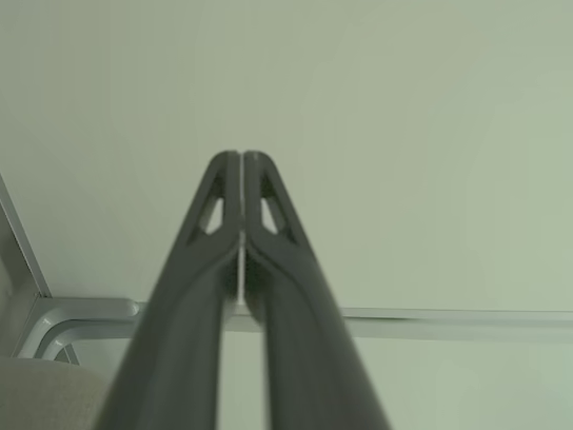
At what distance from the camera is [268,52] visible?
0.584 metres

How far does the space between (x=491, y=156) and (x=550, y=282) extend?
27.4 cm

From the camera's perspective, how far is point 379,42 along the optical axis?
575mm

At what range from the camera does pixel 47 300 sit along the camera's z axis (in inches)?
35.03

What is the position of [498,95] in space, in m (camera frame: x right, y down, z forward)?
(0.249, -0.142, 0.617)

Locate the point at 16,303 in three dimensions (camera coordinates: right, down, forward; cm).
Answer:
(-48.9, 16.2, 90.7)

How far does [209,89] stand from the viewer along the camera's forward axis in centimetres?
61.6

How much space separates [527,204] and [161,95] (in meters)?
0.507

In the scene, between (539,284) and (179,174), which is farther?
(539,284)

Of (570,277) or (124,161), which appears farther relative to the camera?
(570,277)

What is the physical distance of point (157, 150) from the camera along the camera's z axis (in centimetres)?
67.7

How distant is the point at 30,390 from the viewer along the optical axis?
2.164 feet

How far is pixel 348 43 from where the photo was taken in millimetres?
577

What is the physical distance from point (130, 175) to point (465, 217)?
0.473 m

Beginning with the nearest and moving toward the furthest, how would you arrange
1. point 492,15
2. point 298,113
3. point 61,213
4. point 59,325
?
point 492,15 < point 298,113 < point 61,213 < point 59,325

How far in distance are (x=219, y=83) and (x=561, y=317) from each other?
0.672m

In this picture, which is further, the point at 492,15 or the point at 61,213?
the point at 61,213

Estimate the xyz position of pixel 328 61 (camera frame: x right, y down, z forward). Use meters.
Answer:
(0.050, -0.180, 0.592)

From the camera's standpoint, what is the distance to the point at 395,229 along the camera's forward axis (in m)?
0.770

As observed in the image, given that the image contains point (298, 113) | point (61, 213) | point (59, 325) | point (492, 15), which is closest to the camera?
point (492, 15)

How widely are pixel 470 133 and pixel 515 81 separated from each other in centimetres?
8.2

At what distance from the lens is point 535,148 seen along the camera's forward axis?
664mm

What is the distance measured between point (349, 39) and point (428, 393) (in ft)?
2.375
